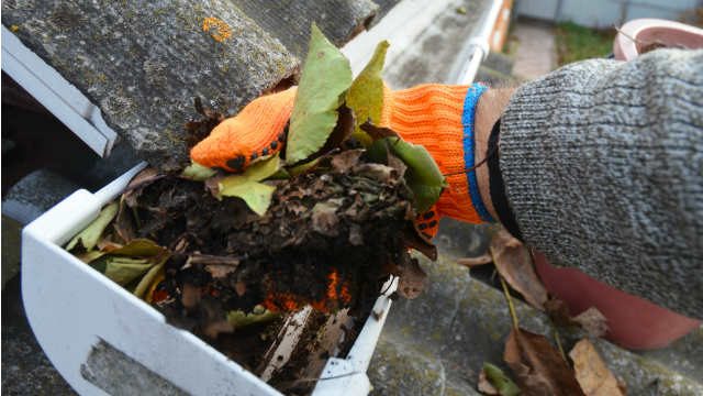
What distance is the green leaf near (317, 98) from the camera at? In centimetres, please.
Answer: 35.0 cm
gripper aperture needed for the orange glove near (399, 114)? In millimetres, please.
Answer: 96 mm
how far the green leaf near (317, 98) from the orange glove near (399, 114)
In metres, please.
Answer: 0.087 m
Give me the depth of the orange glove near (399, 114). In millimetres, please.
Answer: 419 mm
